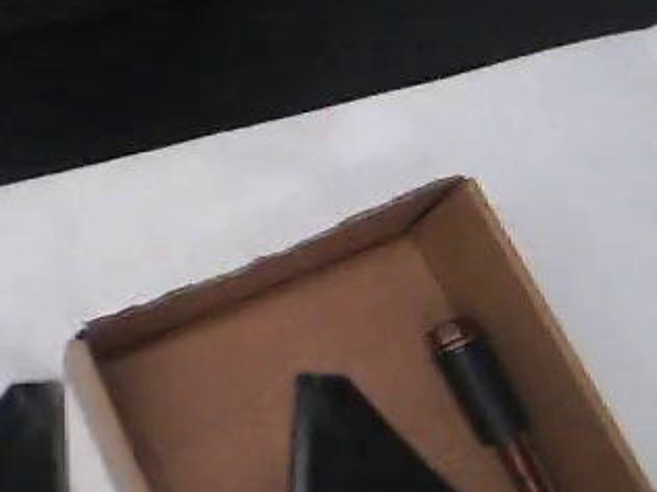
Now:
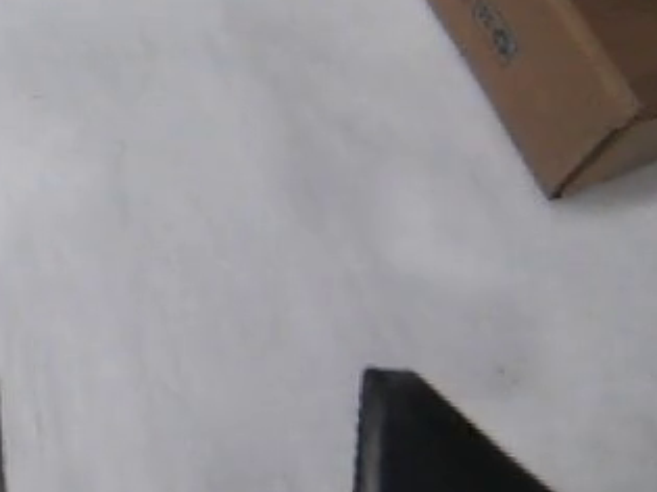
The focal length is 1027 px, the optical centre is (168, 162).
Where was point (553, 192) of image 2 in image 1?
out of view
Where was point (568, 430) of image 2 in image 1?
out of view
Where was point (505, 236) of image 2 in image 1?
out of view
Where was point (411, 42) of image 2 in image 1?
out of view
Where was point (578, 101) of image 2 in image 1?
out of view
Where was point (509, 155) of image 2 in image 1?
out of view
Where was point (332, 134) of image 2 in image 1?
out of view
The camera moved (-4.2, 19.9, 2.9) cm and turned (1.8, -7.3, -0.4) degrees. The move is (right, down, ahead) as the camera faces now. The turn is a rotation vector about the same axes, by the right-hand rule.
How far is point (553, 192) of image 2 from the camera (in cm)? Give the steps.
In image 1: out of view, so can't triangulate
Depth ≈ 28.3 cm
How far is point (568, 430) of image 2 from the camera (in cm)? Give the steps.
In image 1: out of view, so can't triangulate
Depth ≈ 26.6 cm
